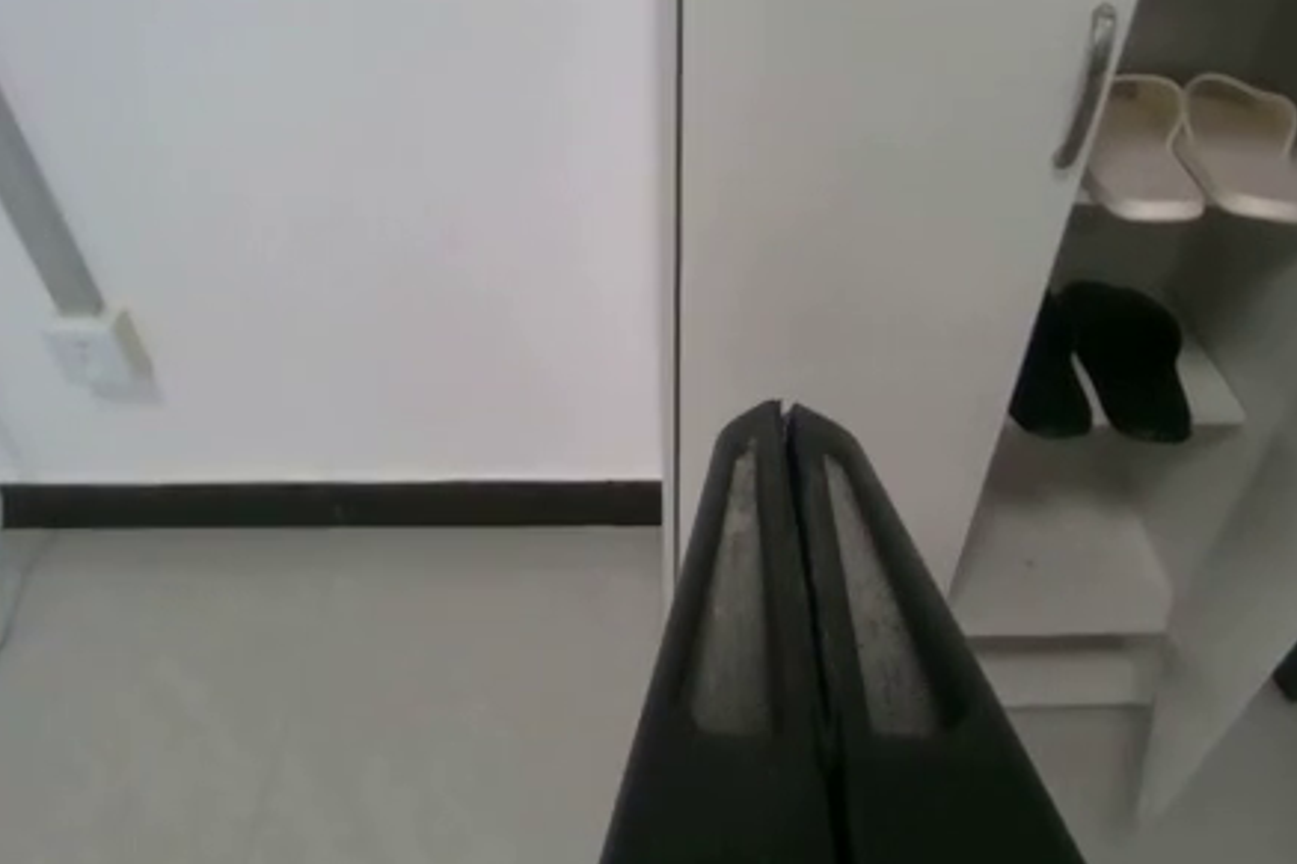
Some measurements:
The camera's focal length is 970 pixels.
Flicking between left and right images of a stereo camera here, which would appear to jump more: the black slipper or the metal handle?
the metal handle

Is a right pan the correct fix for the metal handle being off-centre?
yes

